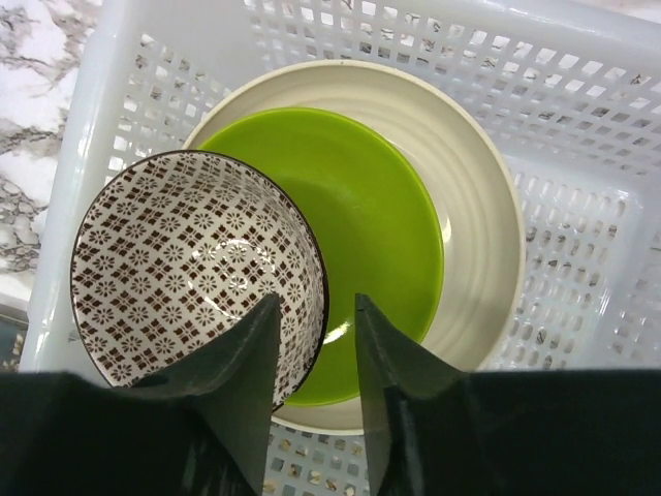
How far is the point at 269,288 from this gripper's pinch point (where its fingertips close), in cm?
6.7

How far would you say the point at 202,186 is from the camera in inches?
7.16

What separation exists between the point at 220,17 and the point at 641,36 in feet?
0.638

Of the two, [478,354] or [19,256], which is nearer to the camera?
[478,354]

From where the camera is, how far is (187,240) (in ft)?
0.688

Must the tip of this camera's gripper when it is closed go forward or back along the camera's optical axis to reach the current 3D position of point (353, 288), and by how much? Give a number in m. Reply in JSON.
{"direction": "forward", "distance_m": 0.055}

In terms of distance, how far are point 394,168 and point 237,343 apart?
4.67 inches

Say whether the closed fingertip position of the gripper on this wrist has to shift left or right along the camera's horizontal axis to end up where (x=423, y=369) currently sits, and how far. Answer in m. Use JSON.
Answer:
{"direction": "right", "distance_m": 0.024}

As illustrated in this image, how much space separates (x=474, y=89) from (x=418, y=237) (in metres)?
0.092

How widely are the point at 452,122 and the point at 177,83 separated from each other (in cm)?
15.0

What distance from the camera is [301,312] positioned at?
0.635 feet

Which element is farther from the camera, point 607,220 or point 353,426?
point 607,220

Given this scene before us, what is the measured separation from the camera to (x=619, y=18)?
0.536 feet

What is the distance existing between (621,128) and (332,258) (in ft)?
0.547

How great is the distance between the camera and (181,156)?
6.23 inches

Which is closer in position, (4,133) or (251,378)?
(251,378)

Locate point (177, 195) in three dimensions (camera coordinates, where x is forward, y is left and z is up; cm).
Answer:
(18.6, 7.2, 2.5)

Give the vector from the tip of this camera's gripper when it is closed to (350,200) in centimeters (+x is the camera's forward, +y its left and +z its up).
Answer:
(5.4, -1.5, 4.4)

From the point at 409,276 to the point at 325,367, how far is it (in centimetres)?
6.3

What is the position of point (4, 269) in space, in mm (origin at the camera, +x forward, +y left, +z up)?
(313, 257, -15)

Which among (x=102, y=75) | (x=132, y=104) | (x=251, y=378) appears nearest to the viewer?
(x=251, y=378)

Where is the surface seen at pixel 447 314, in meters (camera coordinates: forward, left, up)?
(0.213, -0.060, -0.034)

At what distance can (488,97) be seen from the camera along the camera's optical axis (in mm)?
221

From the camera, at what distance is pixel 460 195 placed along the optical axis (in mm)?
203

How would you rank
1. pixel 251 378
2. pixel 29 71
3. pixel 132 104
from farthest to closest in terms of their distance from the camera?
pixel 29 71 > pixel 132 104 > pixel 251 378

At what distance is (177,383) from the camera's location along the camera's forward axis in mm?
75

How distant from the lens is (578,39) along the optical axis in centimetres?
16.8
